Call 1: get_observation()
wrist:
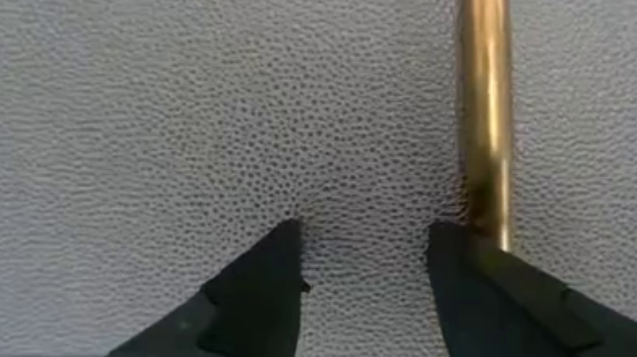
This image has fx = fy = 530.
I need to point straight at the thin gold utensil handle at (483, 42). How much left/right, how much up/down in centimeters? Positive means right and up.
(+2.2, +4.0)

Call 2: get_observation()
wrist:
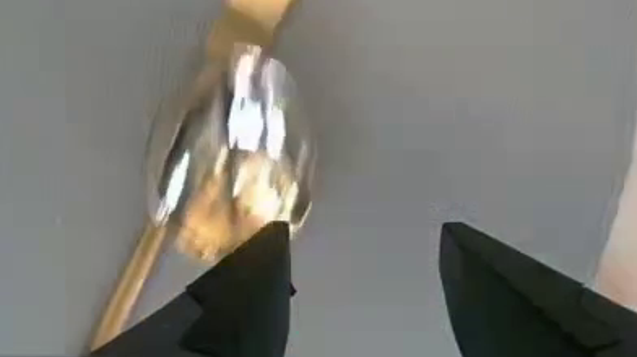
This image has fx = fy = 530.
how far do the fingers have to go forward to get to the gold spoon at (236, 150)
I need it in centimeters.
3.5

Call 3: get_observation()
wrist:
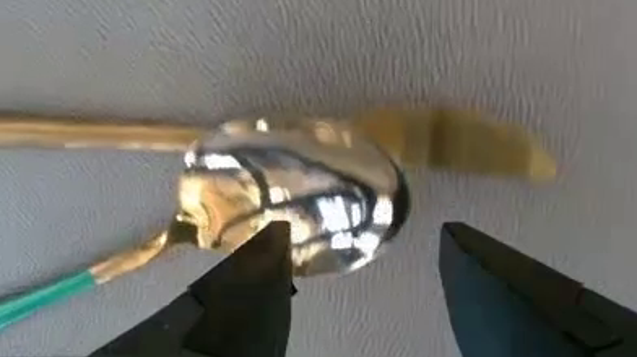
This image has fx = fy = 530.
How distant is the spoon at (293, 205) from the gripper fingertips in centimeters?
3.0

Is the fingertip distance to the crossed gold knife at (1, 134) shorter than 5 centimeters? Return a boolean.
False

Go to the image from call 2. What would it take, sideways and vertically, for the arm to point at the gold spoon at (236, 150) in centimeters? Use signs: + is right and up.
(-3.3, +0.9)

